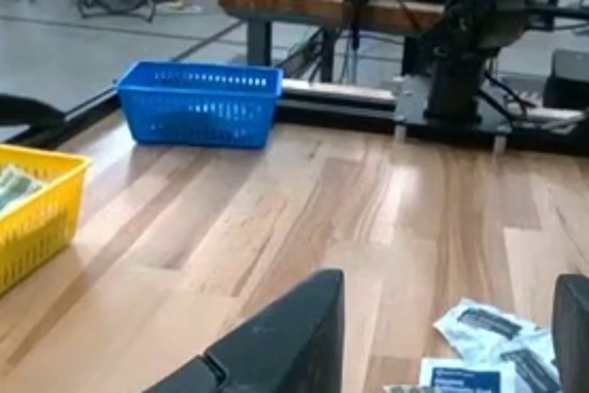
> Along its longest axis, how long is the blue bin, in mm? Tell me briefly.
The real-world length of the blue bin comes to approximately 143 millimetres.
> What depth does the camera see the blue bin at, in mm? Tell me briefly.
The camera sees the blue bin at a depth of 659 millimetres.
